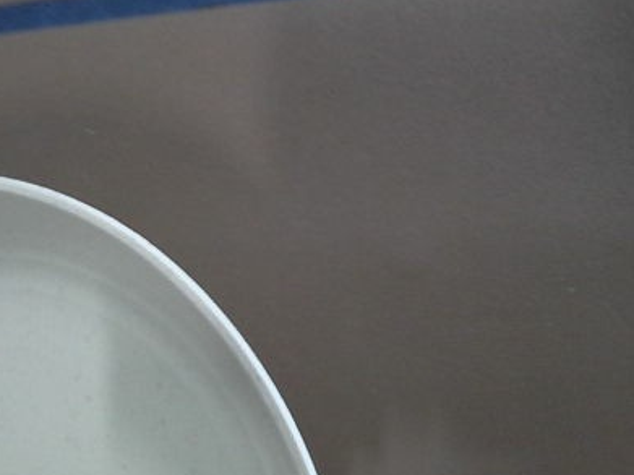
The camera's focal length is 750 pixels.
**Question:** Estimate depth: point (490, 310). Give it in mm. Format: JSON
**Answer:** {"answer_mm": 224}

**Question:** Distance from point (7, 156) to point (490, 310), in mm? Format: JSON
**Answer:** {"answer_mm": 165}

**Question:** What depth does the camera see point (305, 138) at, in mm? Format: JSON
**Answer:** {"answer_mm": 234}

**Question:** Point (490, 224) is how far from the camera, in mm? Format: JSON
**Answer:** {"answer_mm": 225}

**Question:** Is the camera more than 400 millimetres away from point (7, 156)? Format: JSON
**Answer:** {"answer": false}

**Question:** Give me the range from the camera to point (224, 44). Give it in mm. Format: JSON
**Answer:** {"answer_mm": 239}

